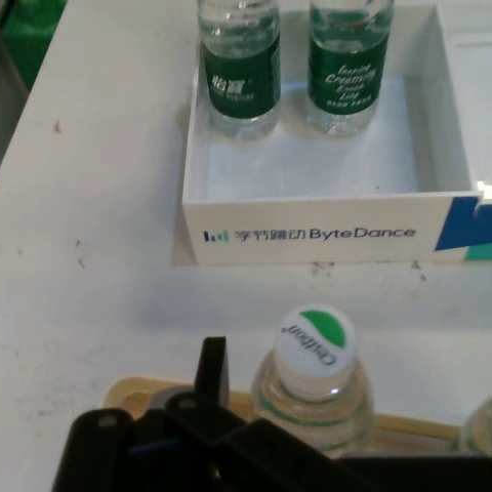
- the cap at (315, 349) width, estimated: 3.1 centimeters.
